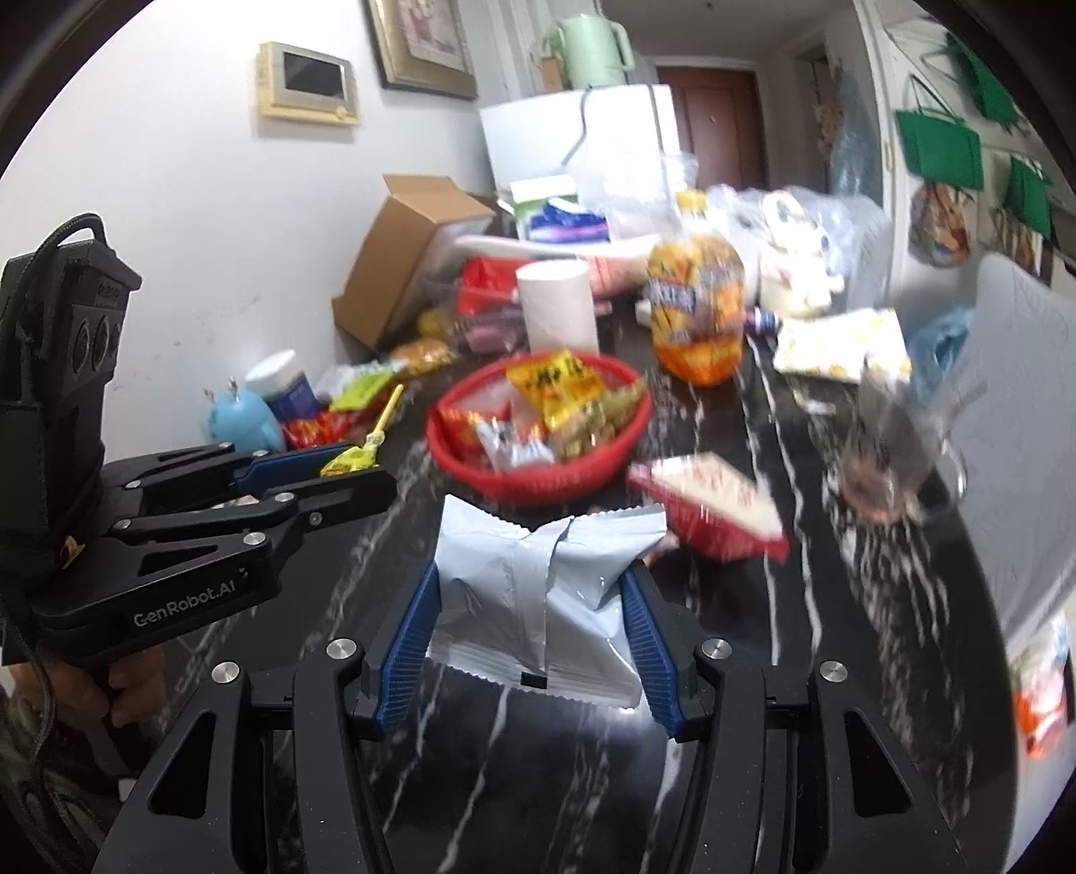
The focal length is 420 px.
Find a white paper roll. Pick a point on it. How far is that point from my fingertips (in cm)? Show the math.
Where the fingertips would meet: at (532, 573), depth: about 12.9 cm
White paper roll: at (559, 308), depth: about 38.7 cm
Forward = object depth - fingertip depth = 38.7 - 12.9 = 25.8 cm
Right of the fingertips: about 2.9 cm
Down from the fingertips: about -18.3 cm
Straight-line distance = sqrt(forward^2 + right^2 + down^2) = sqrt(25.8^2 + 2.9^2 + (-18.3)^2) = 31.8 cm
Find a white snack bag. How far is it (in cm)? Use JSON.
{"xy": [538, 591], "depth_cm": 10.2}
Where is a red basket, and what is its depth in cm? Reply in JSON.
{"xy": [538, 481], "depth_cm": 26.2}
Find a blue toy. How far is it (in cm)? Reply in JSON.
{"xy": [242, 416], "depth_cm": 36.3}
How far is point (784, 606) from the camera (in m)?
0.211
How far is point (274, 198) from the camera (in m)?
0.419
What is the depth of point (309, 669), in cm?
6.5
